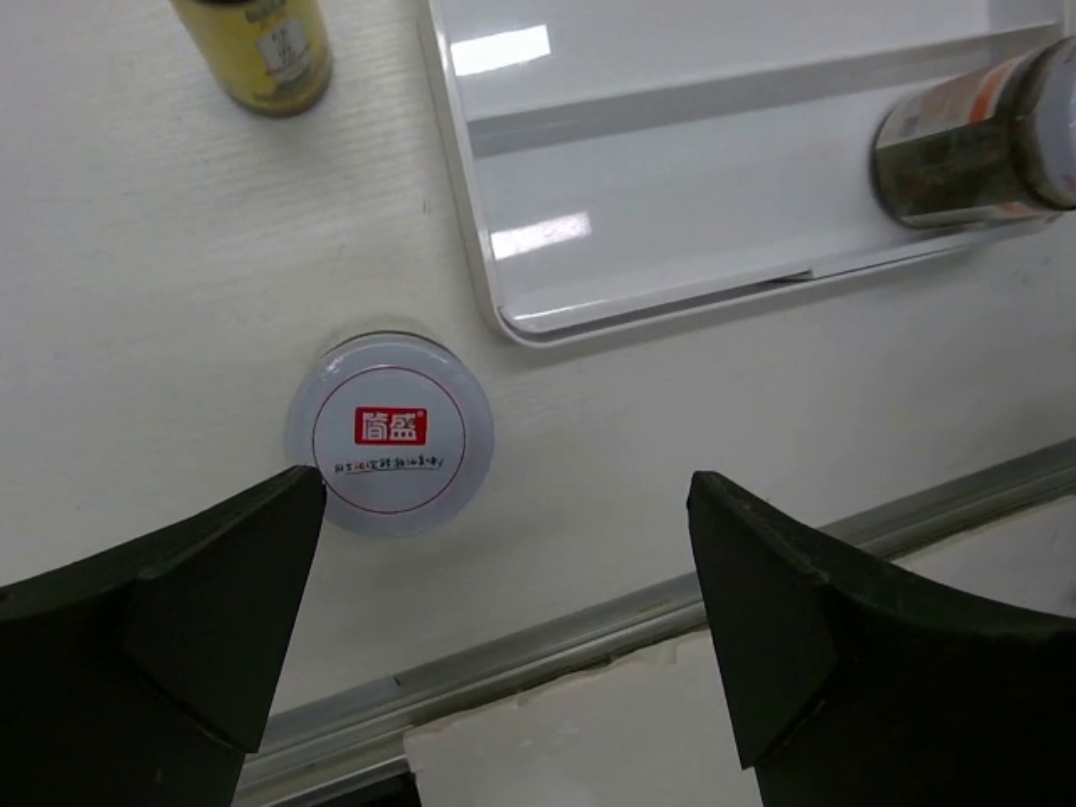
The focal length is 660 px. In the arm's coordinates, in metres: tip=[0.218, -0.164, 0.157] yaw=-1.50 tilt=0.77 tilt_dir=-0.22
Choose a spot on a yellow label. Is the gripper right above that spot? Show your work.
Yellow label: pixel (266, 54)
Going straight down, the gripper lands at: (464, 440)
Error right in the picture ≈ -0.052 m
Error up in the picture ≈ 0.112 m
Picture right, in the arm's axes = (cos(yaw), sin(yaw)) = (cos(-1.50), sin(-1.50)) = (0.071, -0.997)
Picture up, in the arm's axes = (-sin(yaw), cos(yaw)) = (0.997, 0.071)
Move = error right × picture right + error up × picture up = -0.052 × (0.071, -0.997) + 0.112 × (0.997, 0.071) = (0.108, 0.060) m
New position = tip + move = (0.218, -0.164) + (0.108, 0.060) = (0.326, -0.104) m
Distance to move = √(0.108² + 0.060²) = 0.124 m
Lined up (within 0.02 m)? 0.124 ≥ 0.02, so no
